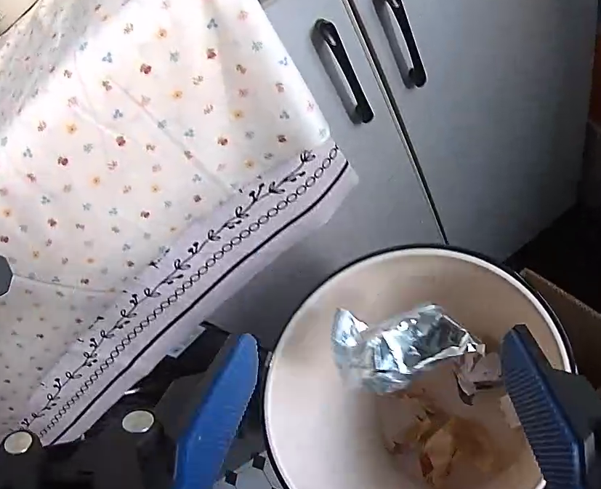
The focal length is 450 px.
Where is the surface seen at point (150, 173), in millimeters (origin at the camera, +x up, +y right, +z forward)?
(52, -116, 328)

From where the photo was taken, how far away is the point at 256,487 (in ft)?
3.340

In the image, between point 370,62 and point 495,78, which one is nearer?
point 370,62

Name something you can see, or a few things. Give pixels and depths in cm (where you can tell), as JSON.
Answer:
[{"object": "flowered cloth", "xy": [123, 124], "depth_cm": 28.9}, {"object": "round white bin", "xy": [304, 433], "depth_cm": 37.0}, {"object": "shiny silver foil wrapper", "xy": [402, 350]}]

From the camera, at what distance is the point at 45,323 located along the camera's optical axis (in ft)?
1.235

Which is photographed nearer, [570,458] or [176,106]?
[570,458]

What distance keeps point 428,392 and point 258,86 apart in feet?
1.283

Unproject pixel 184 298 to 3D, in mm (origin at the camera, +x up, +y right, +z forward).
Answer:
(-57, -124, 460)

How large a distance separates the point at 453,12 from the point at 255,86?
0.692 feet

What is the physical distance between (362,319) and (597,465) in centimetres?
35.0

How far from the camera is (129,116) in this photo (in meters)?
0.288

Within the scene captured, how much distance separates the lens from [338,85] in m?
0.379

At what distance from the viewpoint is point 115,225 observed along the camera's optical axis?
1.134 feet

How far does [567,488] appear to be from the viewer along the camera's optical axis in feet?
0.199

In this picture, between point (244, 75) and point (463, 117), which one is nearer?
point (244, 75)

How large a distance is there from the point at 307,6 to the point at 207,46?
0.089 meters

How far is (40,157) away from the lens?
0.276 meters

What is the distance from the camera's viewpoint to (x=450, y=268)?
0.340 metres
